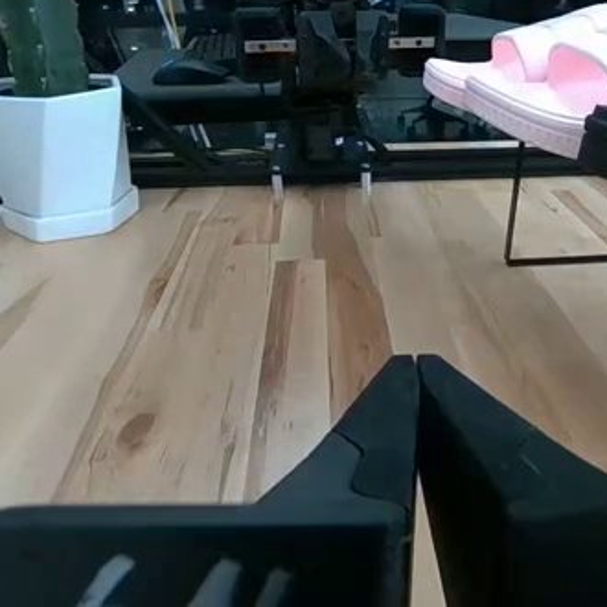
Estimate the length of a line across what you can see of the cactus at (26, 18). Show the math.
Actual span ≈ 6.6 cm
Edges: (0, 25), (75, 7)
Apparent span = √((75 - 0)² + (25 - 7)²) = 77 px
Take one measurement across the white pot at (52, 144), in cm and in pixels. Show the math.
Actual span ≈ 13.5 cm
Edges: (44, 99), (67, 238)
Apparent span = √((67 - 44)² + (238 - 99)²) = 141 px
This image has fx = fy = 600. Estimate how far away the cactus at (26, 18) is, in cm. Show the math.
Distance from the camera = focal length × actual span / apparent span = 600 × 6.6 / 77 = 51.4 cm
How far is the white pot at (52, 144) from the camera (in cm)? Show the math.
Distance from the camera = focal length × actual span / apparent span = 600 × 13.5 / 141 = 57.4 cm
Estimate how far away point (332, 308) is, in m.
0.461
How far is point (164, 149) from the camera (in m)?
0.751
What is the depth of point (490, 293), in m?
0.481
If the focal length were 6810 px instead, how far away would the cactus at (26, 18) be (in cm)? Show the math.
Distance from the camera = focal length × actual span / apparent span = 6810 × 6.6 / 77 = 583.7 cm
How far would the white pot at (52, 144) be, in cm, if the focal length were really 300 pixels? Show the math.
Distance from the camera = focal length × actual span / apparent span = 300 × 13.5 / 141 = 28.7 cm
